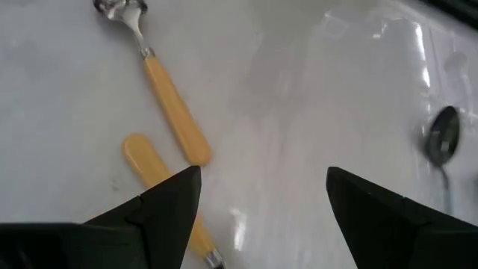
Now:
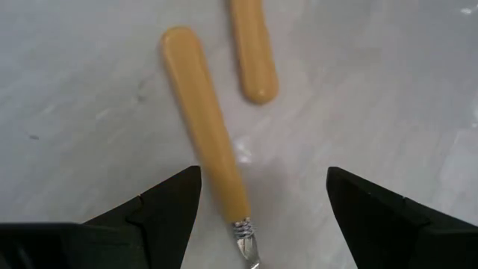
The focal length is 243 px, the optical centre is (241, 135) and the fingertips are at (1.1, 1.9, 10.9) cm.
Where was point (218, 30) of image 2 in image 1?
[160, 128]
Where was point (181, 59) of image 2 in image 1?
[137, 155]
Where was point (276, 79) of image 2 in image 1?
[209, 145]
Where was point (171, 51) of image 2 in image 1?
[130, 150]
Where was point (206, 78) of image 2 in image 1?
[158, 162]
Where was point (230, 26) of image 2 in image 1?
[167, 123]
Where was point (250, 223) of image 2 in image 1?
[217, 252]
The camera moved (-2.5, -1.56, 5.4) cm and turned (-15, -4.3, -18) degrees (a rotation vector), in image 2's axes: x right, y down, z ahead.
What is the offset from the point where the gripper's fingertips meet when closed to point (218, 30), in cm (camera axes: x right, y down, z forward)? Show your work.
Match in image 1: (160, 128)
Lens distortion: small
With the camera's turn undone = (160, 128) rotated by (15, 4.3, 18) degrees = (192, 41)
Parallax in x = 192 - 218 = -26 px
Pixels from centre = 192 - 241 = -49 px
Depth = (focal length · move right - pixels from centre · move ahead) / parallax = (243 · (-2.5) - (-49) · 5.4) / (-26) = (-607.5 - (-264.6)) / (-26) = -342.9 / (-26) = 13.2 cm
Right of the camera = (x - centre x) · depth / focal length = (218 - 241) · 13.2 / 243 = -1.2 cm
Down from the camera = (y - centre y) · depth / focal length = (30 - 135) · 13.2 / 243 = -5.7 cm
Offset = (right, down, depth) - fingertips = (-1.2, -5.7, 13.2) - (1.1, 1.9, 10.9) = (-2.3, -7.6, 2.3) cm
Between the fingers? no
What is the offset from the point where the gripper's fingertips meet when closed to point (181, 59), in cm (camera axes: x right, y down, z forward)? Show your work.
Match in image 1: (137, 155)
Lens distortion: small
With the camera's turn undone = (137, 155) rotated by (15, 4.3, 18) degrees = (164, 62)
Parallax in x = 164 - 181 = -17 px
Pixels from centre = 164 - 241 = -77 px
Depth = (focal length · move right - pixels from centre · move ahead) / parallax = (243 · (-2.5) - (-77) · 5.4) / (-17) = (-607.5 - (-415.8)) / (-17) = -191.7 / (-17) = 11.3 cm
Right of the camera = (x - centre x) · depth / focal length = (181 - 241) · 11.3 / 243 = -2.8 cm
Down from the camera = (y - centre y) · depth / focal length = (59 - 135) · 11.3 / 243 = -3.5 cm
Offset = (right, down, depth) - fingertips = (-2.8, -3.5, 11.3) - (1.1, 1.9, 10.9) = (-3.9, -5.4, 0.4) cm
Between the fingers? no
